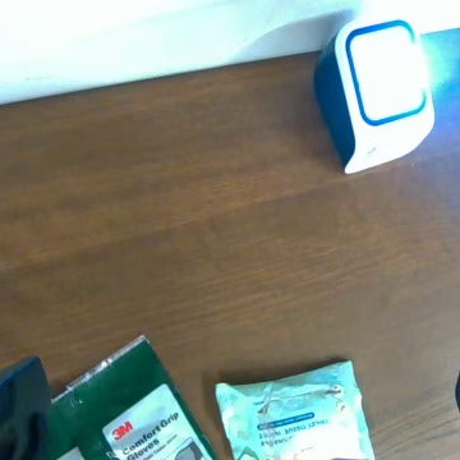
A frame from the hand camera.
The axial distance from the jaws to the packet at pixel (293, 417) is 16.7 centimeters.
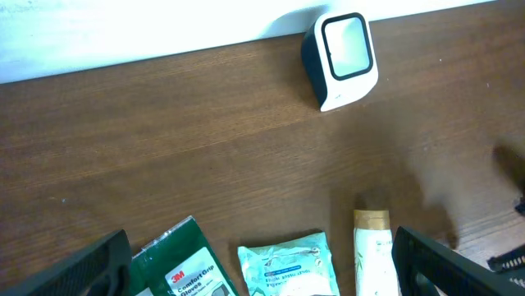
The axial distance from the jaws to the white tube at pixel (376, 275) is 17.3 centimeters.
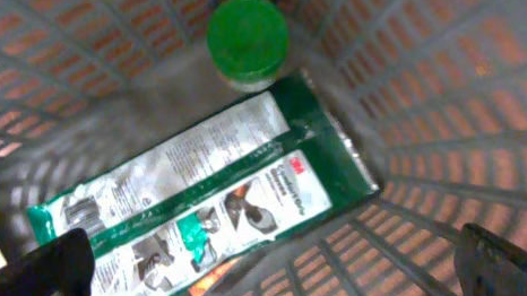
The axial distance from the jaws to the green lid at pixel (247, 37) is 23.9 centimeters.
